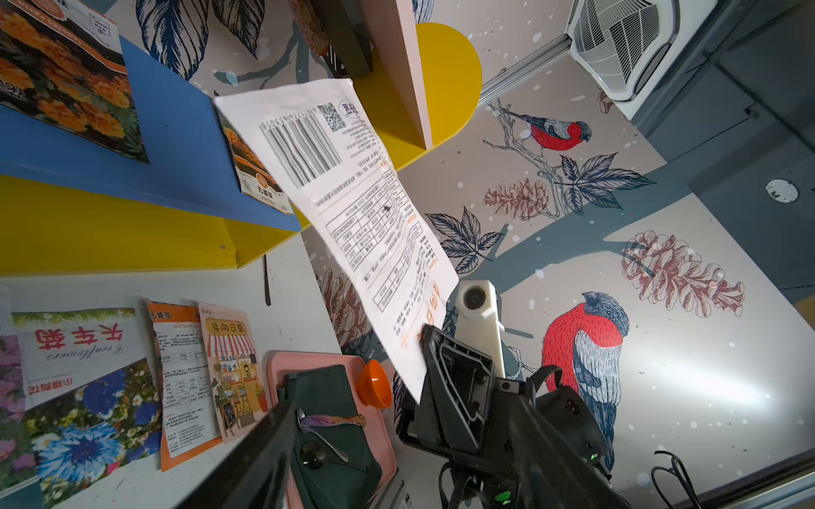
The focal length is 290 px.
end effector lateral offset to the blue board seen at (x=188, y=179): left by 22.5 cm
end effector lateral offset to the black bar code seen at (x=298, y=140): left by 5.0 cm
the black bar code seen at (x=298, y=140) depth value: 13.9 cm
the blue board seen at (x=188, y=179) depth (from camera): 30.1 cm
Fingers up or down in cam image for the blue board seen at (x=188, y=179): up
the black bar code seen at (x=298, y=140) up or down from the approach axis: up
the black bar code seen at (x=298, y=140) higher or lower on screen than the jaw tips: higher
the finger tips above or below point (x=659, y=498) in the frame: above
